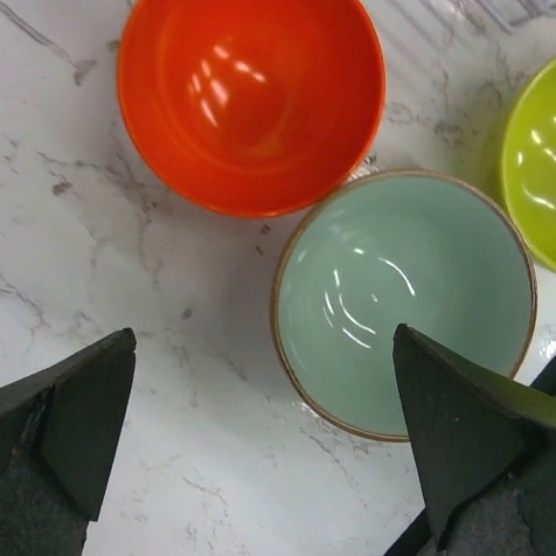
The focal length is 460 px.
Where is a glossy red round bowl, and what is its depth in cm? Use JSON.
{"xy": [252, 98], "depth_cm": 21.8}
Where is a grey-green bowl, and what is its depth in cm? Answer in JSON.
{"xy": [410, 248], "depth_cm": 23.4}
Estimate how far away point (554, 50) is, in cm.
25.7
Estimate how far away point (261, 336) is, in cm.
25.7
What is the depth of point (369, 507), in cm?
27.3
